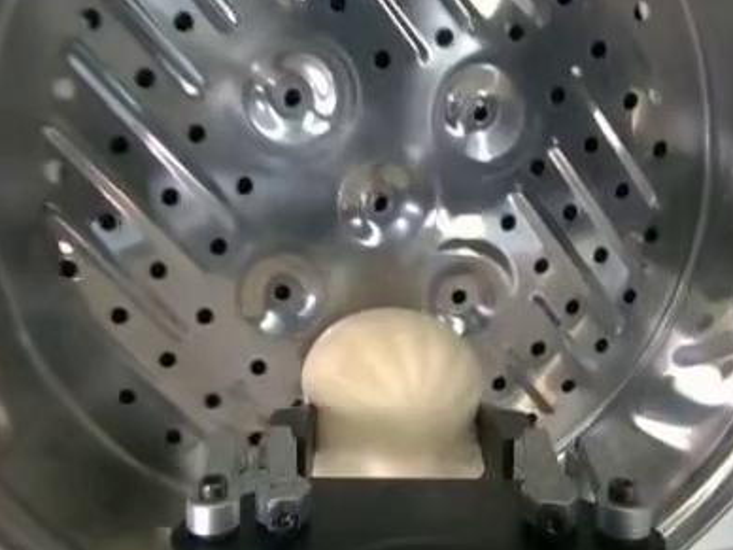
**Between pixel 208,533 and pixel 231,511, how far is it, in millimetres? Answer in a sentence.**
Going straight from pixel 231,511 to pixel 208,533 covers 7 mm.

**Find the depth of pixel 280,337. Measure in millimetres. Answer in a sentence.**
The camera sees pixel 280,337 at a depth of 254 mm.

**Camera distance of pixel 252,532, in millimetres? Answer in a sentence.**
Pixel 252,532 appears at a camera distance of 144 mm.

**Camera distance of pixel 269,533, in millimetres? Answer in a sentence.**
Along the camera's viewing axis, pixel 269,533 is 143 mm out.

**How far is it from pixel 280,337 over to pixel 630,549, in millimetres? Answer in a sentence.**
Pixel 280,337 and pixel 630,549 are 153 mm apart.

**Guess how far pixel 208,533 is from the lens. Measure in millimetres. Answer in a sentence.**
The photo places pixel 208,533 at a depth of 140 mm.

